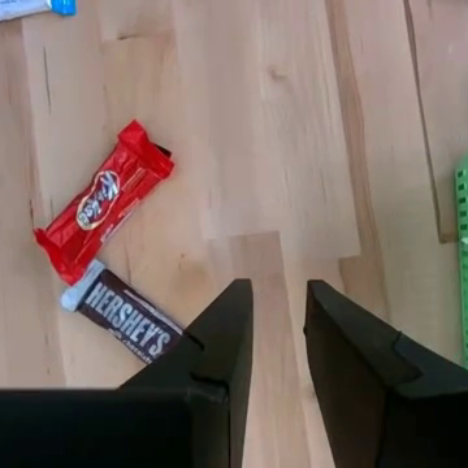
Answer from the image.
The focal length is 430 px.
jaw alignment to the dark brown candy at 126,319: 8 centimeters left / 7 centimeters down
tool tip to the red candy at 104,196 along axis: 13 centimeters
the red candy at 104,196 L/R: left
